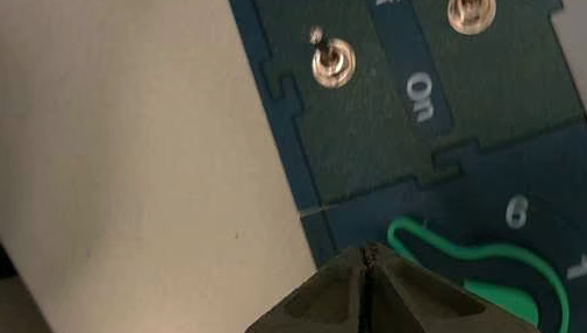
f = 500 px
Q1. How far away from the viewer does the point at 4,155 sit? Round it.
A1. Approximately 35 centimetres.

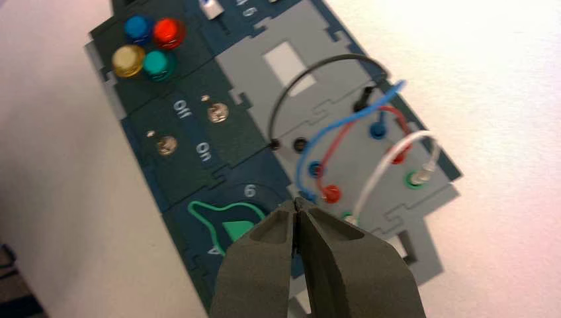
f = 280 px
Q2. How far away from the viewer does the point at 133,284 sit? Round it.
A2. Approximately 32 centimetres.

